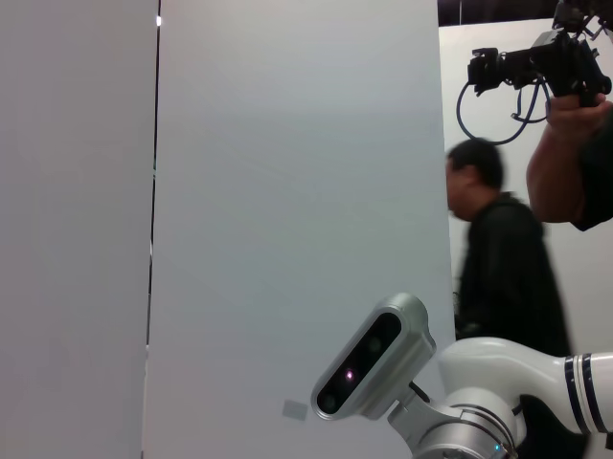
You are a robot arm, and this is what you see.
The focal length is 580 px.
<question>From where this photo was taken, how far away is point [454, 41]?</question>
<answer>Maybe 267.7 centimetres.</answer>
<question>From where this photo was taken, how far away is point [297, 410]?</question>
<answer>Maybe 75.4 centimetres.</answer>
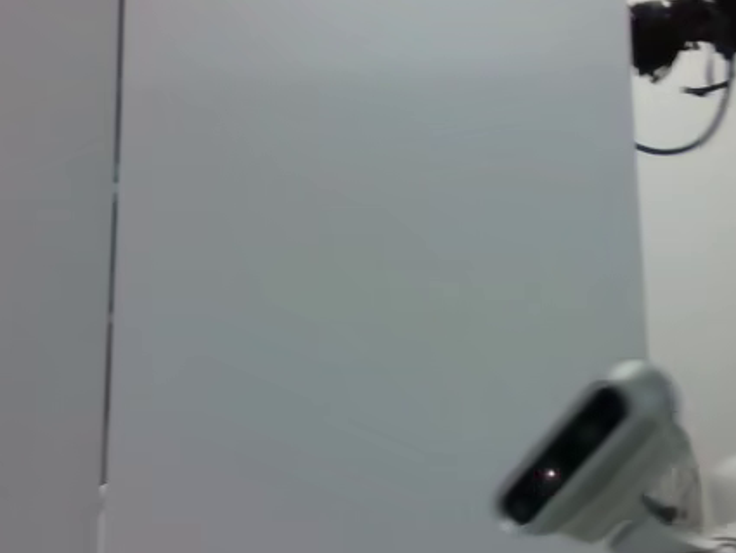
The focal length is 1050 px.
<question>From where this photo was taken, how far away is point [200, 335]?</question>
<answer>Maybe 81.6 centimetres.</answer>
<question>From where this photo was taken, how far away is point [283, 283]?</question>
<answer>Maybe 81.1 centimetres.</answer>
